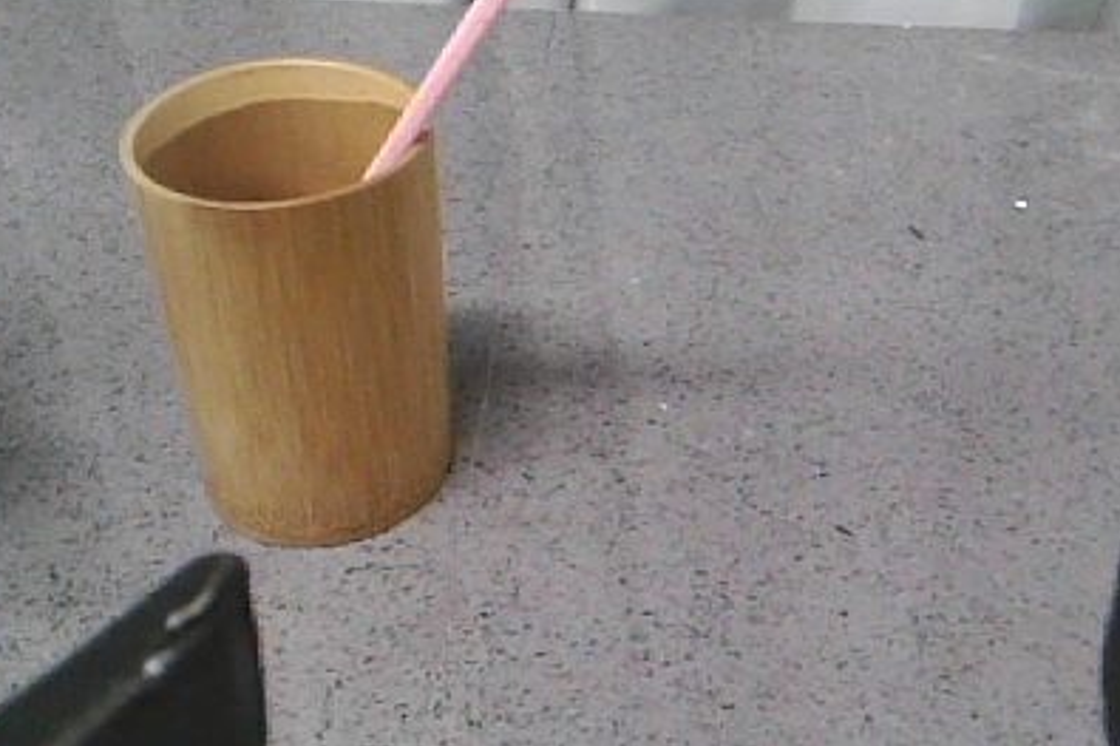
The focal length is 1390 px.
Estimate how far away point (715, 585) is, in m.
0.426
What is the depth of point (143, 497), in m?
0.443
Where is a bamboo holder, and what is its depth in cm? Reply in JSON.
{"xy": [296, 268], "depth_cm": 36.3}
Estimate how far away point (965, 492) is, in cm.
46.3
